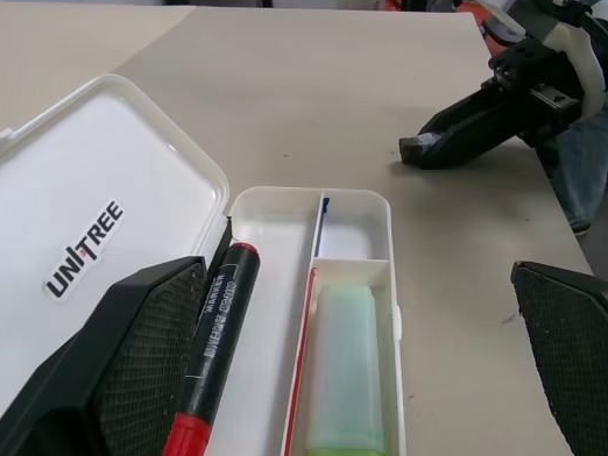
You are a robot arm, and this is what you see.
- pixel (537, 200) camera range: 25.7 centimetres.
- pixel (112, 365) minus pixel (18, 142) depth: -9.3 centimetres.
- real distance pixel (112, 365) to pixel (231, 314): 12.0 centimetres.
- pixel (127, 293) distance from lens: 7.5 centimetres.
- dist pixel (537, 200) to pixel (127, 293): 24.5 centimetres.
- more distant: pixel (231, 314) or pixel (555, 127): Pixel (555, 127).
